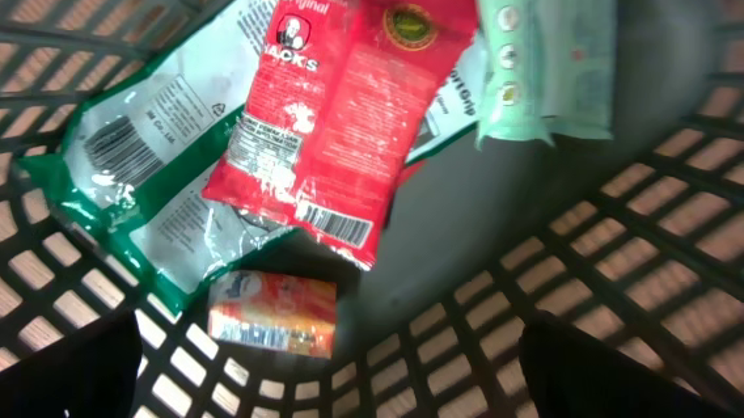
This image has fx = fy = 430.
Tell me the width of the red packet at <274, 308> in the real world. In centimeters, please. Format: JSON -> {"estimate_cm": 4.6}
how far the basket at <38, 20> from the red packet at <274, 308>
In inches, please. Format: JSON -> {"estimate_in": 7.1}
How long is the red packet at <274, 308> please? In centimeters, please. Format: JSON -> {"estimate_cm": 7.3}
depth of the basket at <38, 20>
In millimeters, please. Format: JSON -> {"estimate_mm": 156}
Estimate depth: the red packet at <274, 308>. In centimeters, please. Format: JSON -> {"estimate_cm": 25.1}
